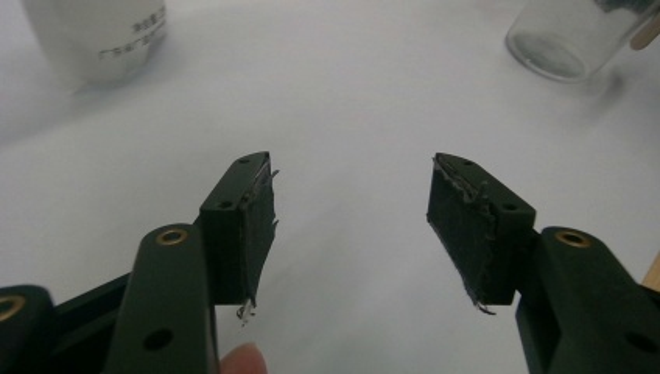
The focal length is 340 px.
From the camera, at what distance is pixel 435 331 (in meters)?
0.144

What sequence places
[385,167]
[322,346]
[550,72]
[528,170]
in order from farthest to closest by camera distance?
[550,72] > [528,170] > [385,167] > [322,346]

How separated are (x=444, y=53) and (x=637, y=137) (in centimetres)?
16.0

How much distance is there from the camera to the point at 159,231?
0.077 meters

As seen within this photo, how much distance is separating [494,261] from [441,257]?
0.088 m

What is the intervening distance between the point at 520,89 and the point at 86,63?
0.287m

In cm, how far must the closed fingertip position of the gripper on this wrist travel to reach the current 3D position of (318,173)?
7.2

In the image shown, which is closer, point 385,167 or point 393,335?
point 393,335

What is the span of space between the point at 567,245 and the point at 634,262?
17.0cm

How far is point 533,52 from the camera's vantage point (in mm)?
270

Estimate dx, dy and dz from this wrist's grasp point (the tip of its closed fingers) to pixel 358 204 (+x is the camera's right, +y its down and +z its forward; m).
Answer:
(0.010, 0.014, 0.065)

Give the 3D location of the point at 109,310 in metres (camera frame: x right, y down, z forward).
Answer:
(-0.045, 0.025, 0.068)

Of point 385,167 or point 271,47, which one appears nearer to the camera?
point 385,167

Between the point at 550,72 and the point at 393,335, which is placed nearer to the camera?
the point at 393,335

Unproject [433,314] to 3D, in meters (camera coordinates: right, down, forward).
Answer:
(0.045, 0.056, 0.148)

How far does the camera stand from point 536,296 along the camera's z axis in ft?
0.239

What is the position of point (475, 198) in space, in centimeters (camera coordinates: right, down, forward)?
(3.7, 0.3, 8.6)

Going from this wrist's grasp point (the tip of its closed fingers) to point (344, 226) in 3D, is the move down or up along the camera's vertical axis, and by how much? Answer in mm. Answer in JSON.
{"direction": "down", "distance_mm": 24}

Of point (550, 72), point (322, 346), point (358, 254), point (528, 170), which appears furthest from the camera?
point (550, 72)

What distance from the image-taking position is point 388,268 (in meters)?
0.156

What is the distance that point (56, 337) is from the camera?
0.061m

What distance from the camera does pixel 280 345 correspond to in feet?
0.424

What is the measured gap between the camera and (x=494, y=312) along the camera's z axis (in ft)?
0.502

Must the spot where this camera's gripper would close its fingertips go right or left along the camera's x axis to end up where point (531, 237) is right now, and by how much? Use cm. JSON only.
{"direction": "right", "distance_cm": 4.2}

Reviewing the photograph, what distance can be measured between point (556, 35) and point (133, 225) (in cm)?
30.9

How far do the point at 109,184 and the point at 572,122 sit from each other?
0.301 metres

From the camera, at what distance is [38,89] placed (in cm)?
17.3
